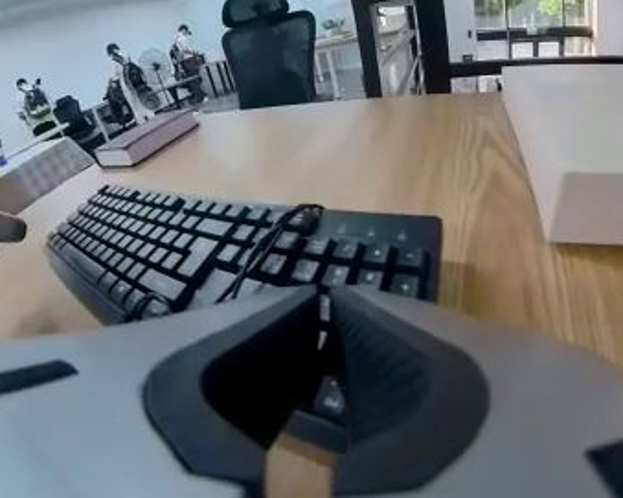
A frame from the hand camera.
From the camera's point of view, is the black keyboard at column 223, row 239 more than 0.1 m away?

Yes

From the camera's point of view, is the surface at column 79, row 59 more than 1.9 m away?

Yes

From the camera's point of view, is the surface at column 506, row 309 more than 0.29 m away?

No

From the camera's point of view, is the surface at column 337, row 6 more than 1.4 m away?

Yes

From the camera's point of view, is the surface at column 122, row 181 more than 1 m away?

No

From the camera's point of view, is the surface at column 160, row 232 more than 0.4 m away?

No

